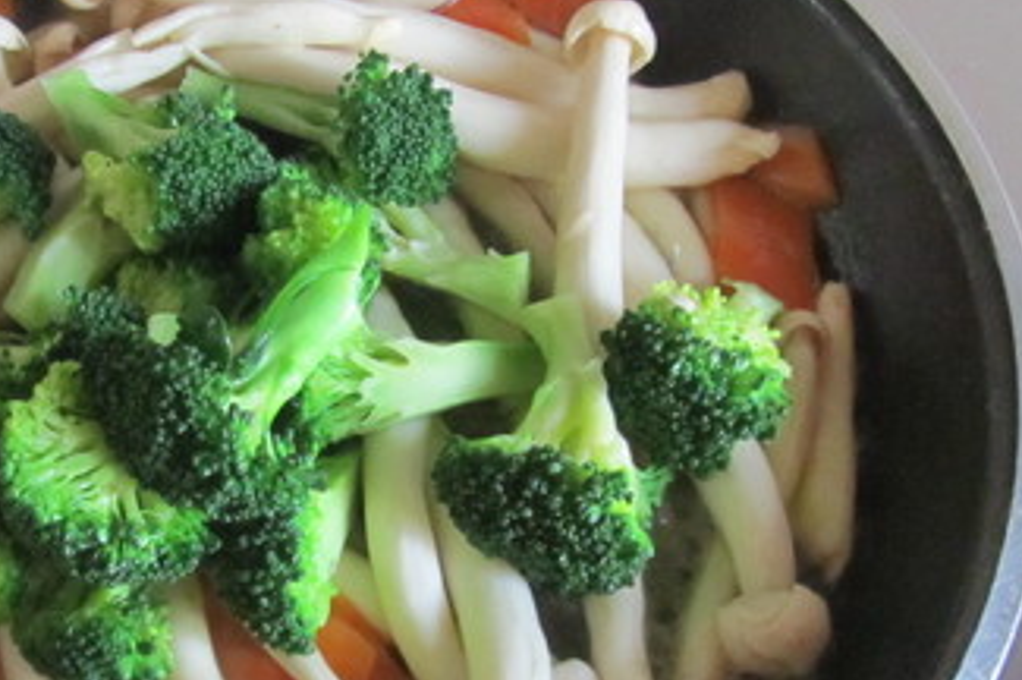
distance from camera to the white mushroom at pixel <526, 124>? (Unit: millimetres) Digits only.
417

Can you measure the white mushroom at pixel <526, 124> to the green broccoli at pixel <218, 379>? (Unit: millimetres) Digits only.
82

Which is nearer to us in this shot, the spot at <661, 121> or the green broccoli at pixel <218, 379>?
green broccoli at pixel <218, 379>

Range to the spot at <749, 234>? (Unit: millimetres) Digits only.
424

Could you estimate how far the spot at <155, 454> is from the camera? (Unit: millimetres) Digits only.
363

